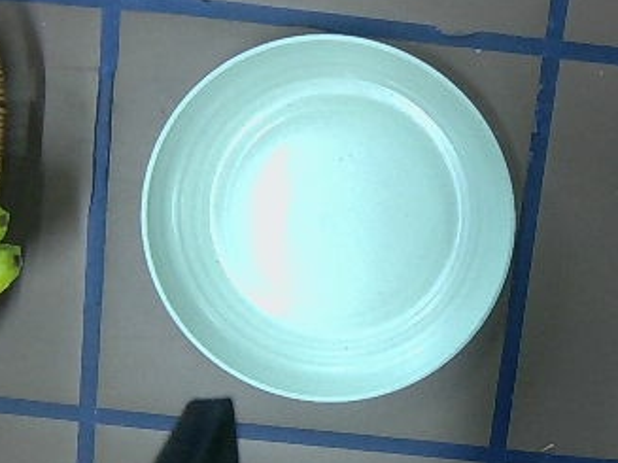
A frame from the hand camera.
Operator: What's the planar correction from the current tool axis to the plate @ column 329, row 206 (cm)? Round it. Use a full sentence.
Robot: It's 8 cm to the left and 3 cm down in the gripper's frame.
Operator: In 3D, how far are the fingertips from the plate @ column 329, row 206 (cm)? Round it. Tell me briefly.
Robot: roughly 33 cm
